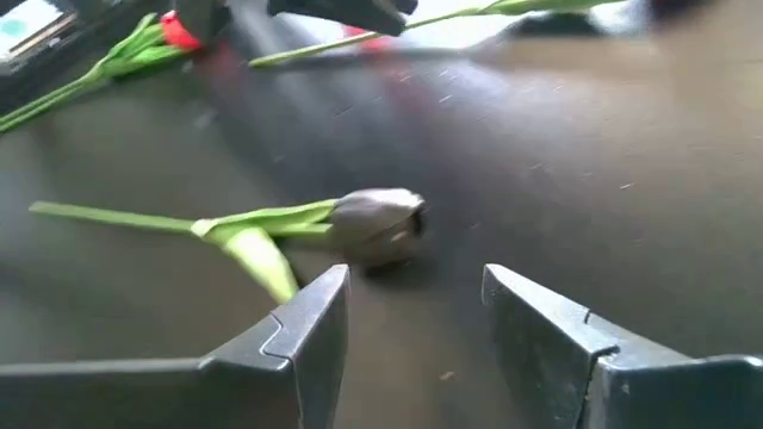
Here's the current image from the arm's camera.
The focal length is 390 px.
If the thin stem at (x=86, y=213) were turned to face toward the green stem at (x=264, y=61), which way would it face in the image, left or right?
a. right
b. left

a. right

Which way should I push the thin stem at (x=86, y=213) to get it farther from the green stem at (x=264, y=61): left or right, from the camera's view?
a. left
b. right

a. left

